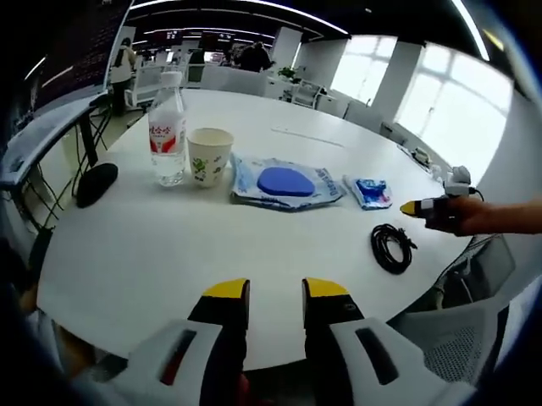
The spot at pixel (368, 86) has a depth from the camera of 284.4 centimeters.
Looking through the camera, the spot at pixel (232, 239) is about 22.1 centimeters away.
Between the spot at pixel (373, 185) and the spot at pixel (268, 137), the one lying at greater depth is the spot at pixel (268, 137).
The depth of the spot at pixel (183, 238) is 20.0 centimeters.
The spot at pixel (195, 133) appears at a camera distance of 24.3 centimeters.
